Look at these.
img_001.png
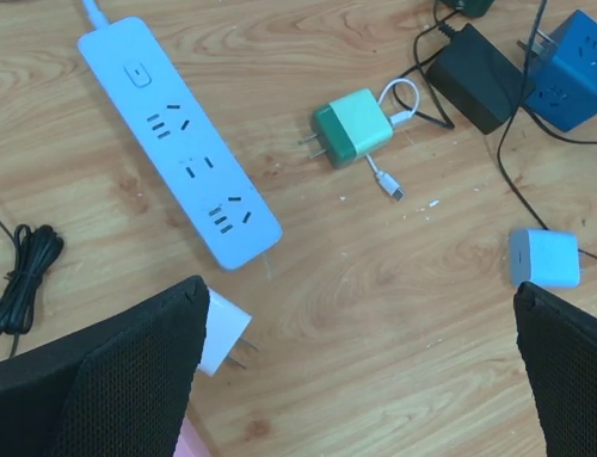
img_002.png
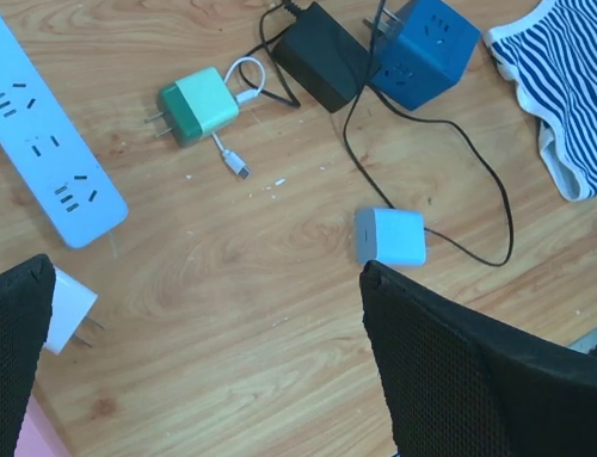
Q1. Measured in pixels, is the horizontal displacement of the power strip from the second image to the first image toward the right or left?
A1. right

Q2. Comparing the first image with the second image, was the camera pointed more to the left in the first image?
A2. yes

